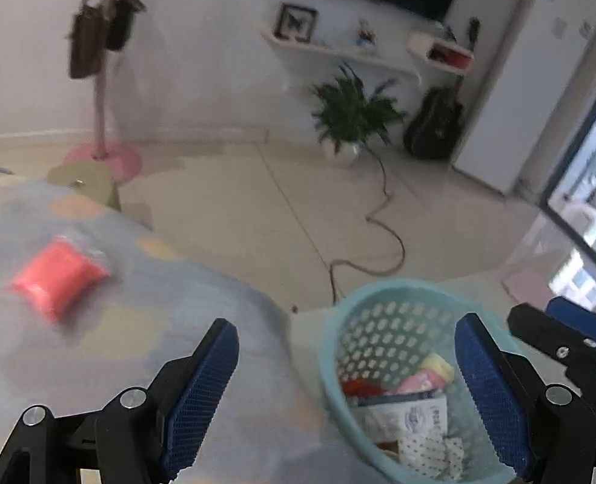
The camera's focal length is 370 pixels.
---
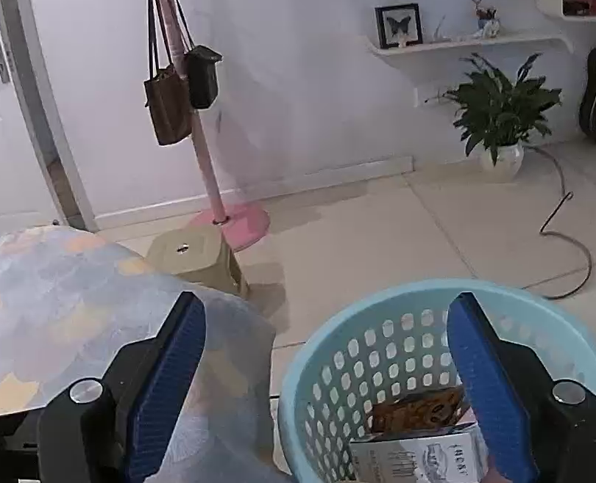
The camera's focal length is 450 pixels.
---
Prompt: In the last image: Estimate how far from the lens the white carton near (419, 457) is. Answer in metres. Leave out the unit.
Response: 0.363

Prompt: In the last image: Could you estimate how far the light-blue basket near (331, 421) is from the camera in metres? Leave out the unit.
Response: 0.392

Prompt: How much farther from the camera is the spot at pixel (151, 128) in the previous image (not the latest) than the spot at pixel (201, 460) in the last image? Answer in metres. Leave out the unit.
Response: 1.391

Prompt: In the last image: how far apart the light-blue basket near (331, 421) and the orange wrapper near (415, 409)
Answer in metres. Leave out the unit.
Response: 0.099

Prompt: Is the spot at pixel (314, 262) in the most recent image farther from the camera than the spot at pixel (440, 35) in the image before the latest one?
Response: no

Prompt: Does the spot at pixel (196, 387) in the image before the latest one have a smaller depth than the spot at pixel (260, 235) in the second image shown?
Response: yes

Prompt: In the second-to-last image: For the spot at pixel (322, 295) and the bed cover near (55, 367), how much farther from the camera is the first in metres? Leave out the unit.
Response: 1.071

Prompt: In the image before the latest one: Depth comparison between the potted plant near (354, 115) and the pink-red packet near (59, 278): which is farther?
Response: potted plant

